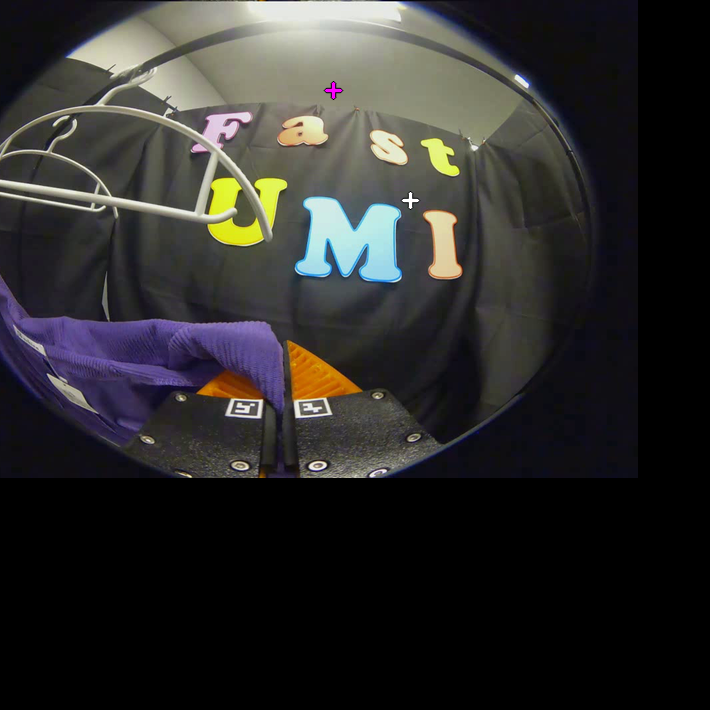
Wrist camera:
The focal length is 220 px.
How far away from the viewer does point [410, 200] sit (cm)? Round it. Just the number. 75
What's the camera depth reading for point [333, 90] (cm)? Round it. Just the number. 180
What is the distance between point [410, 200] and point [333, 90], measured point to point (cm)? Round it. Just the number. 197
